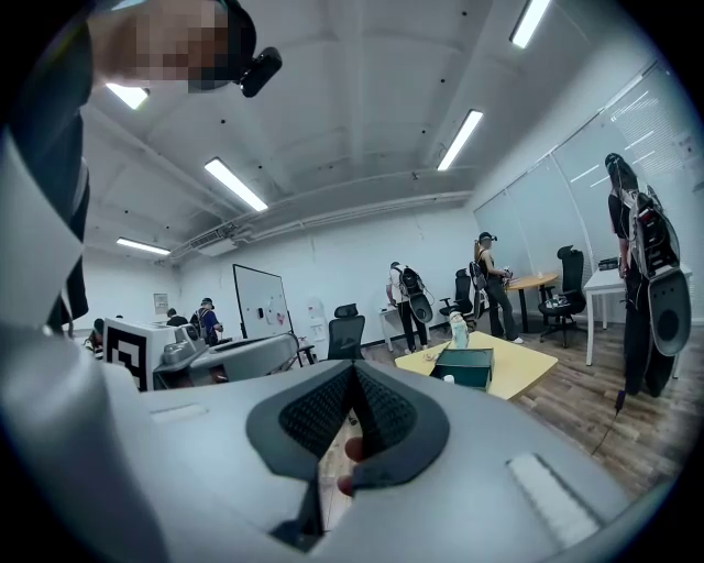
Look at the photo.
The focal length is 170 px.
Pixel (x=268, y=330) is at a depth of 1.68 m.
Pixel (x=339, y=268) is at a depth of 3.28 m.
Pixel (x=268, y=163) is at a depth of 2.24 m.
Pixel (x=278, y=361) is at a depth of 0.15 m.
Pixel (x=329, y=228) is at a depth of 3.38 m.
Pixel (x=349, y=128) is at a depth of 2.01 m.
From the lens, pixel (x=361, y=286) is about 3.23 m away.
